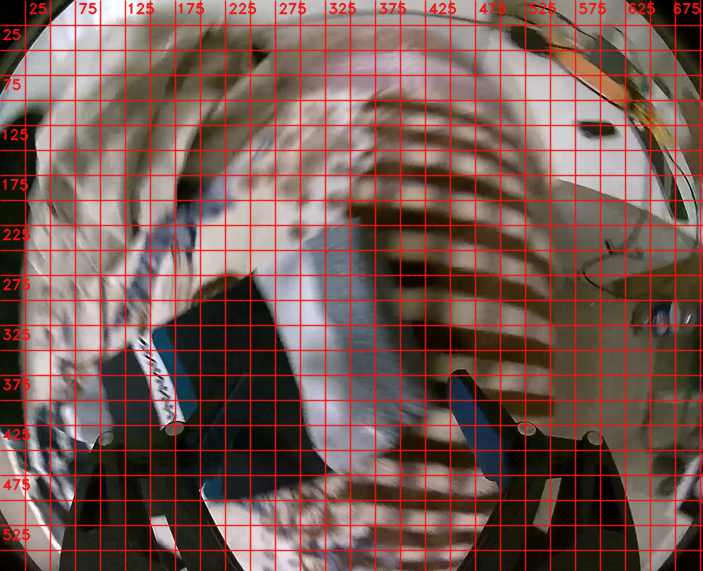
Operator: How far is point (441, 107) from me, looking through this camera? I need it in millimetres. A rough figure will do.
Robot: ~178 millimetres
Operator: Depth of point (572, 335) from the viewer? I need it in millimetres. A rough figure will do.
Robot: ~442 millimetres
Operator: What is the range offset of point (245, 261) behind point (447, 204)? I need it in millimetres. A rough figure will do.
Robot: ~27 millimetres
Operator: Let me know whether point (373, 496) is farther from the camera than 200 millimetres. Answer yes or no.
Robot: no
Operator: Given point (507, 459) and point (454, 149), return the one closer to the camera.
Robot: point (507, 459)
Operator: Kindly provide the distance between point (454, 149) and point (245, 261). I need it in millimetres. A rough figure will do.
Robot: ~168 millimetres
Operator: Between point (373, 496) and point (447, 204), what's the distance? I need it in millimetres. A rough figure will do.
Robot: ~182 millimetres
